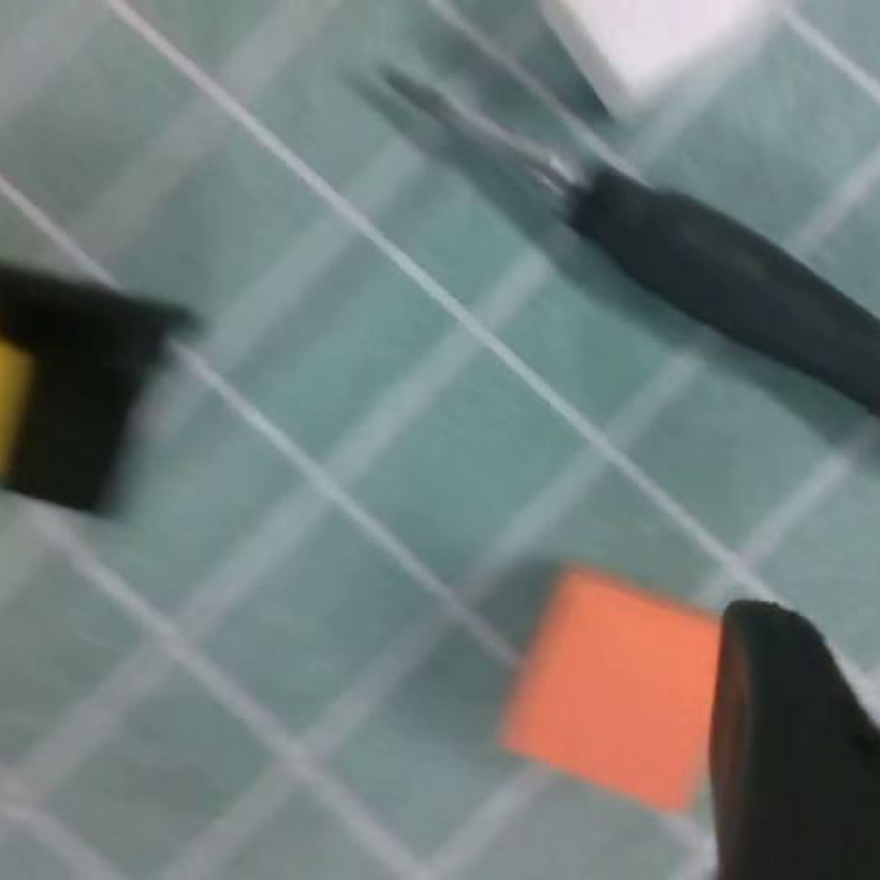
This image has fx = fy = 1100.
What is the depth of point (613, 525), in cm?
26.4
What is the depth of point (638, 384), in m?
0.264
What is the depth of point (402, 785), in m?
0.269
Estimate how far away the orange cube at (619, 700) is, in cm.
22.8
